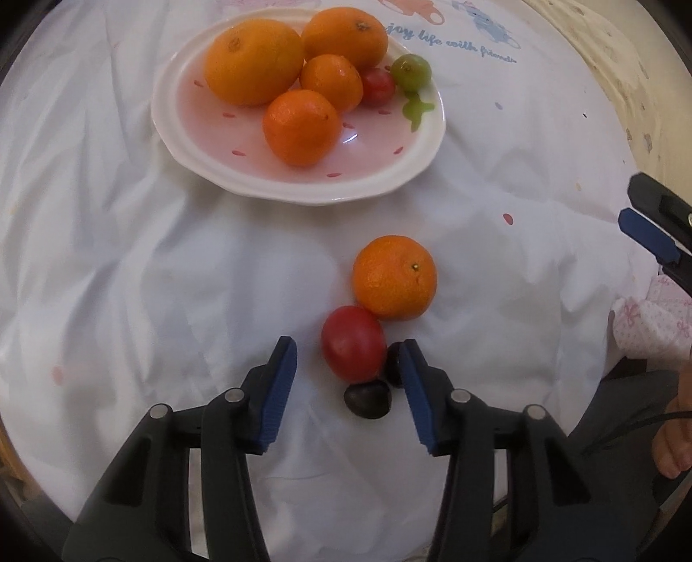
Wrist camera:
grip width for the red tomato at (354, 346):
30 millimetres
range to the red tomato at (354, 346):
116 millimetres
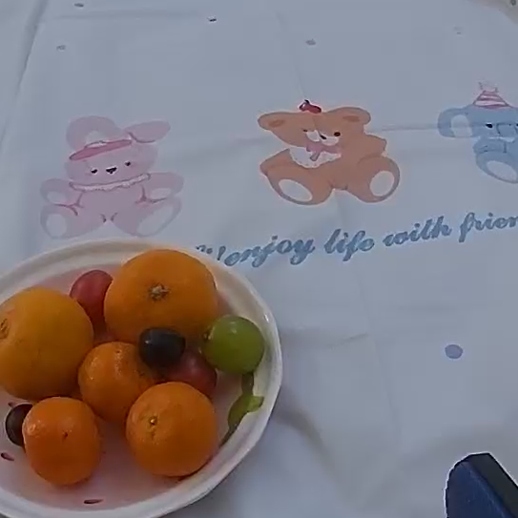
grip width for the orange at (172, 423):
43 millimetres
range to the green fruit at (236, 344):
295 millimetres
